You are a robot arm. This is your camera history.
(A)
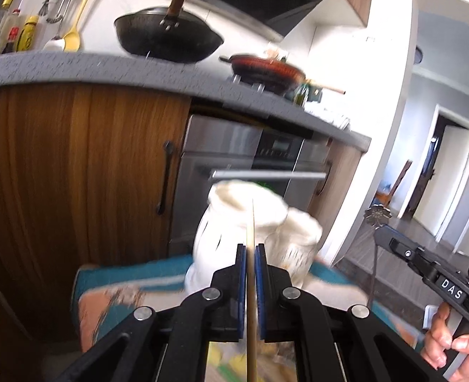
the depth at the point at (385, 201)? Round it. 199 centimeters
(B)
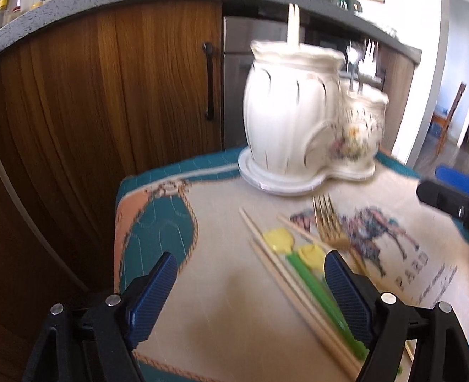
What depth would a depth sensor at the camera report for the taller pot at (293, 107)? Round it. 16 centimeters
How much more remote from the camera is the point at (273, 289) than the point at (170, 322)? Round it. 2 centimeters
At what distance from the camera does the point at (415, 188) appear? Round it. 24 centimeters
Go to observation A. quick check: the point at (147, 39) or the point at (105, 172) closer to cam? the point at (105, 172)
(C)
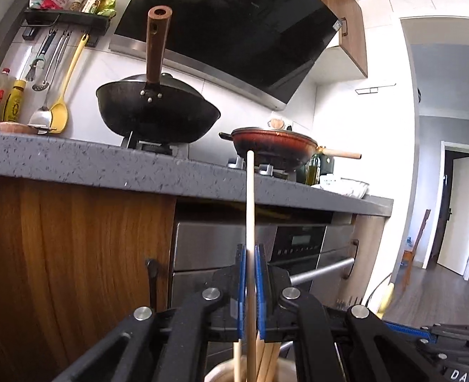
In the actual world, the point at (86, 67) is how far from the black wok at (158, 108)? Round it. 50 centimeters
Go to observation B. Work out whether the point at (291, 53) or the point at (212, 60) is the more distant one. the point at (212, 60)
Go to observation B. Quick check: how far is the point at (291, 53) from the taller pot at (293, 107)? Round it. 4 centimeters
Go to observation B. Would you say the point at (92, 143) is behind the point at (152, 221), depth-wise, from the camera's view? yes
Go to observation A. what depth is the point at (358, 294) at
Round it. 33 centimeters
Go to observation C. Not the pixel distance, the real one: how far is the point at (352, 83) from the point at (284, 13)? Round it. 64 centimeters
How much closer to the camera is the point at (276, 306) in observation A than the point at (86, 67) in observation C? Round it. 50 centimeters
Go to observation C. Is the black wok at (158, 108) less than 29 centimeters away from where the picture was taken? no
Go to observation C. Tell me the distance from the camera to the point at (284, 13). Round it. 71 centimeters
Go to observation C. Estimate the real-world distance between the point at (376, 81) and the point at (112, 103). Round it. 129 centimeters
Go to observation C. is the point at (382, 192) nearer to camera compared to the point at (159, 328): no
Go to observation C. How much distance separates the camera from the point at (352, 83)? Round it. 108 centimeters
